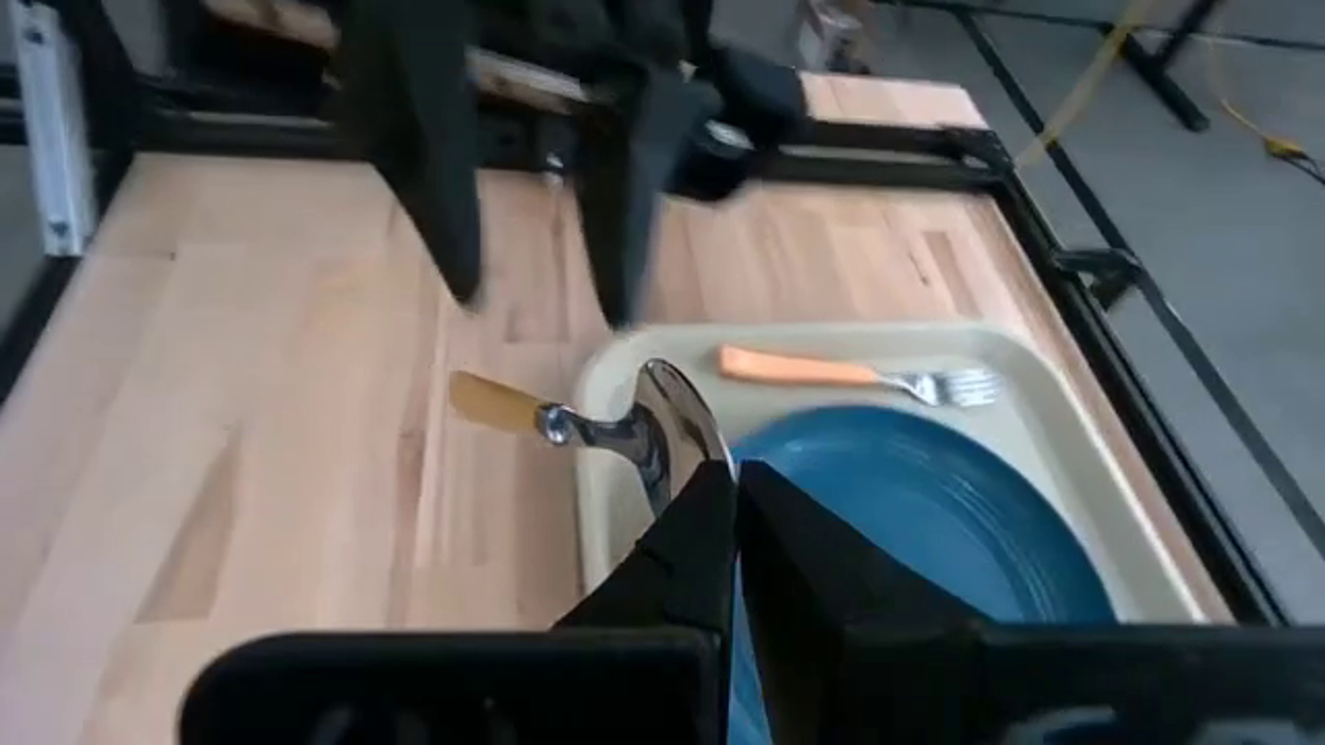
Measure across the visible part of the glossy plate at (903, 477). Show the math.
Actual span ≈ 20.9 cm
Edges: (798, 413), (1113, 612)
Span in the image = √((1113 - 798)² + (612 - 413)²) = 373 px
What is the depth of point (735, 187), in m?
0.218
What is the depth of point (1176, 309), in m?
2.029
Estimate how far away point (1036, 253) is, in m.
0.594
